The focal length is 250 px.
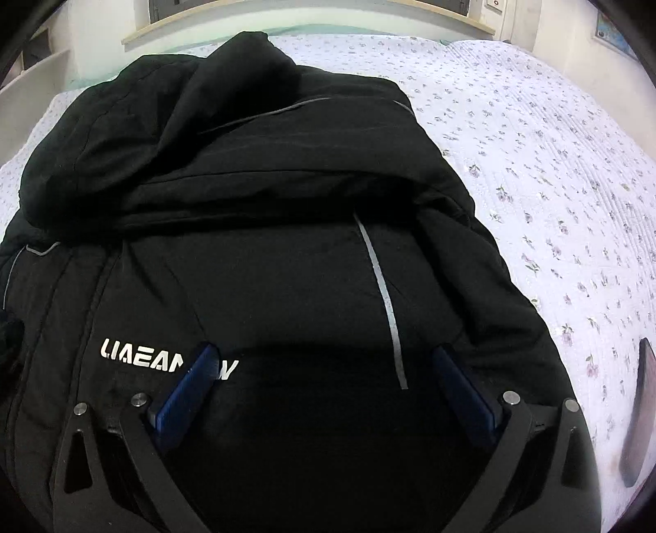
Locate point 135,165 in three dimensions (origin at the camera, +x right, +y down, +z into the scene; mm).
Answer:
(-94, -54, 90)

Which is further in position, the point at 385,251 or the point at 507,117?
the point at 507,117

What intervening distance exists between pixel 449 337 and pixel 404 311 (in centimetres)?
2.6

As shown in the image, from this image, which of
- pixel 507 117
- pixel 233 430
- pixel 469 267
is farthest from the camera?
pixel 507 117

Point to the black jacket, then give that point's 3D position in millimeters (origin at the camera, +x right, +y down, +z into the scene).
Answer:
(267, 254), at (-29, -9, 123)

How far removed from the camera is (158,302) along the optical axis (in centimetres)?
10.6

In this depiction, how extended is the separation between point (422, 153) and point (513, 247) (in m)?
0.104

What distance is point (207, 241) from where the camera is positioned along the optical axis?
0.402 ft

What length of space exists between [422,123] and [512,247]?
20.1cm

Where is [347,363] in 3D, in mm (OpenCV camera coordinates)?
(9, 39, 102)

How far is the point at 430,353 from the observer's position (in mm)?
101

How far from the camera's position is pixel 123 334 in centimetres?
9.3

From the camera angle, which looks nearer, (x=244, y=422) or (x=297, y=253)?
(x=244, y=422)

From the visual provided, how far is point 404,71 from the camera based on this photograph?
0.375 meters

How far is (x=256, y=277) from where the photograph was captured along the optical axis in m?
0.118

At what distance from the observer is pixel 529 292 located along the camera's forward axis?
12.8 centimetres

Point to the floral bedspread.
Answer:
(554, 185)

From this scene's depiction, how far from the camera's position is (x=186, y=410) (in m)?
0.067

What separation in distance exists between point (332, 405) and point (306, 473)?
0.102 feet
